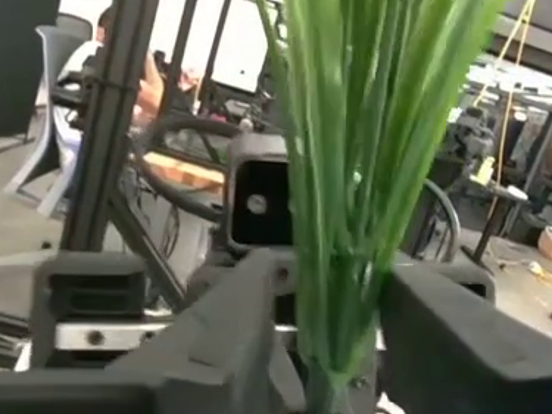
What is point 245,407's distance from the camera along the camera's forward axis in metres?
0.072

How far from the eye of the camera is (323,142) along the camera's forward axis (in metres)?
0.092

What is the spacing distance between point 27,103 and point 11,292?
220.2 centimetres

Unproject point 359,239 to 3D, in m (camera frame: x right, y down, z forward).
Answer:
(0.017, 0.007, 0.097)

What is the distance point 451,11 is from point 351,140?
0.096ft

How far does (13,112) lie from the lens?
12.396 ft

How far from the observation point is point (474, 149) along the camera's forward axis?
0.481m

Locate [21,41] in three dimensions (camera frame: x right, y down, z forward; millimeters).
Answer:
(-1882, -1221, 3546)

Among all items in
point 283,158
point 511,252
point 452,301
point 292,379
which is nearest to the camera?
point 452,301

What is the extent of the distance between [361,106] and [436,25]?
0.064ft

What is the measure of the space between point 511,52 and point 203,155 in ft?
12.537

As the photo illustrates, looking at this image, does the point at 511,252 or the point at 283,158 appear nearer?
the point at 283,158

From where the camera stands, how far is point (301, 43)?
0.088 meters

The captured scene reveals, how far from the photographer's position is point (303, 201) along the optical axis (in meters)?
0.097

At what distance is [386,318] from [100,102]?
0.452 meters

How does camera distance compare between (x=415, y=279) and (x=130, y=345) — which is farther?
(x=130, y=345)

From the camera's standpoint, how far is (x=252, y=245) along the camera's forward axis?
22.2cm

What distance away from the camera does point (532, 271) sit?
183.99 inches

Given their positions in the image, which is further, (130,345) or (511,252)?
(511,252)

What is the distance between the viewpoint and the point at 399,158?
0.093 m

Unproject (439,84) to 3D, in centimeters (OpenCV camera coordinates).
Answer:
(3.1, -2.3, 8.8)

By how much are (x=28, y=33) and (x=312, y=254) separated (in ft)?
13.566

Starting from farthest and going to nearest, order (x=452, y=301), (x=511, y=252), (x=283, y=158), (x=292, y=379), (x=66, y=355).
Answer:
(x=511, y=252) > (x=283, y=158) > (x=66, y=355) > (x=292, y=379) > (x=452, y=301)
